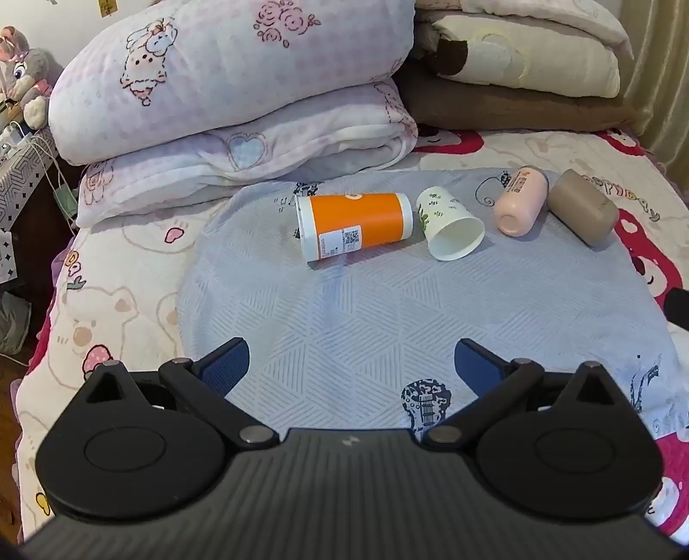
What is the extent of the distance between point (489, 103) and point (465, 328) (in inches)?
18.40

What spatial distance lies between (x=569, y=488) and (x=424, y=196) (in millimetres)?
388

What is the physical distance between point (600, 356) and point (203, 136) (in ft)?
2.12

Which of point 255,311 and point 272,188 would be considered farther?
point 272,188

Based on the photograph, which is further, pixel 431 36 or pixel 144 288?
pixel 431 36

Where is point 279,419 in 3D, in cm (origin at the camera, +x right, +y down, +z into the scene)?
(-6.8, 15.1, 28.8)

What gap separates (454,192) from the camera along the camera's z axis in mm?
462

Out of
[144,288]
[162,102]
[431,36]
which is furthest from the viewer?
[431,36]

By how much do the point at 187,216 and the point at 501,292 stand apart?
503mm

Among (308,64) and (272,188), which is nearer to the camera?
(308,64)

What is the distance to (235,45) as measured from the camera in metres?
0.33

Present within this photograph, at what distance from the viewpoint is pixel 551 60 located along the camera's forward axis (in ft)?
1.44

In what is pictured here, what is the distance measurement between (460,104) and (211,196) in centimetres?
49.4

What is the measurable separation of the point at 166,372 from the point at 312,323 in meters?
0.27

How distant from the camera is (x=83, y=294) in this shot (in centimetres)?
41.3

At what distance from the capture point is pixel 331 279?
38.2cm

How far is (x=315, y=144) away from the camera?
459mm

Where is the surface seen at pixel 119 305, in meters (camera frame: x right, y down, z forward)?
(-0.356, 0.059, 0.403)

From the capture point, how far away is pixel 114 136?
364mm

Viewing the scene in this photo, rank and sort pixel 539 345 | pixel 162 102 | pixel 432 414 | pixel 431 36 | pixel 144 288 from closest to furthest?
pixel 432 414 < pixel 539 345 < pixel 162 102 < pixel 144 288 < pixel 431 36

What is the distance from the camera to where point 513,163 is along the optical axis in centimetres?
52.7

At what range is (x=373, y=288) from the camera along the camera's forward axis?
374 mm

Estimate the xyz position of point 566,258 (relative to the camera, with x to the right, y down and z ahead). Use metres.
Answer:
(0.300, -0.012, 0.370)
